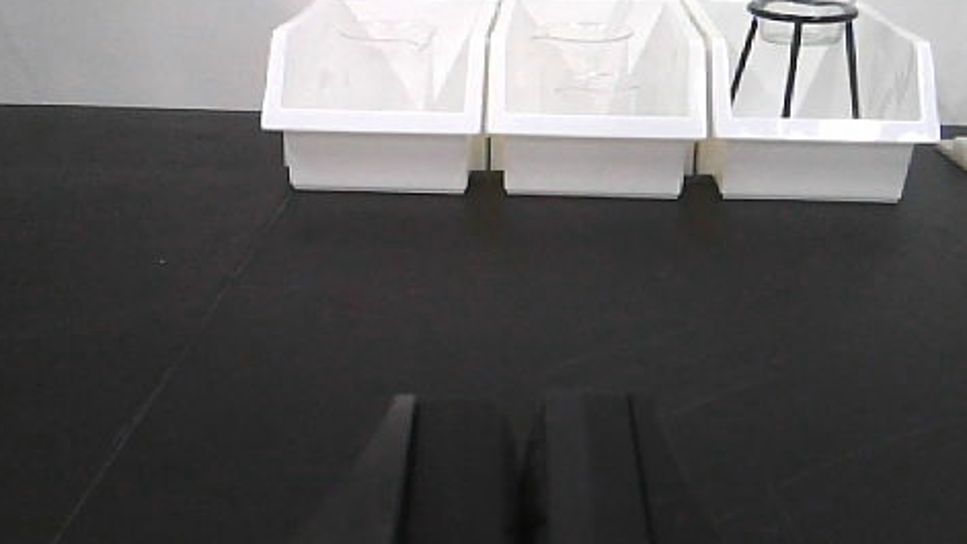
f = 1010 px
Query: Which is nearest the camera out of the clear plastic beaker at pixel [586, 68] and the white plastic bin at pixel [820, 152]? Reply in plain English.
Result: In this photo, of the clear plastic beaker at pixel [586, 68] and the white plastic bin at pixel [820, 152], the one closer to the camera is the white plastic bin.
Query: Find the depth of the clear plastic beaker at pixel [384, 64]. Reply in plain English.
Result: In camera coordinates, the clear plastic beaker at pixel [384, 64] has a depth of 83.6 centimetres.
